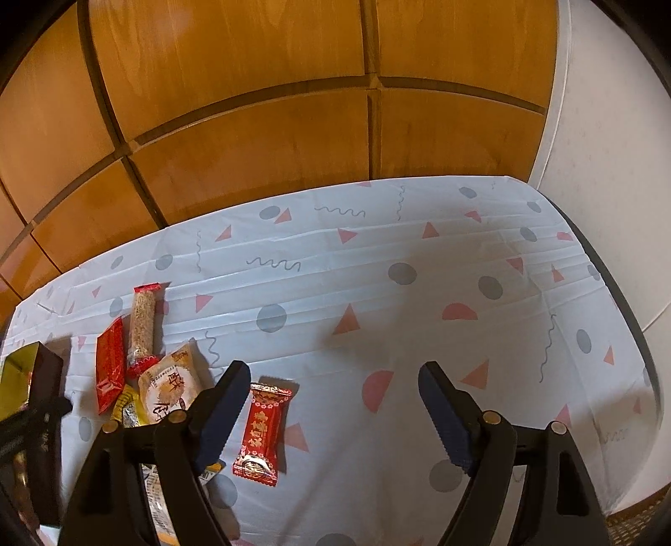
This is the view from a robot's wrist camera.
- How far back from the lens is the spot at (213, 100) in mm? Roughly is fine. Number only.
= 248
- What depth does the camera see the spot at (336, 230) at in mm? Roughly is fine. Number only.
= 313
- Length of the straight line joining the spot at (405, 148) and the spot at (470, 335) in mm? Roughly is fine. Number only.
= 310
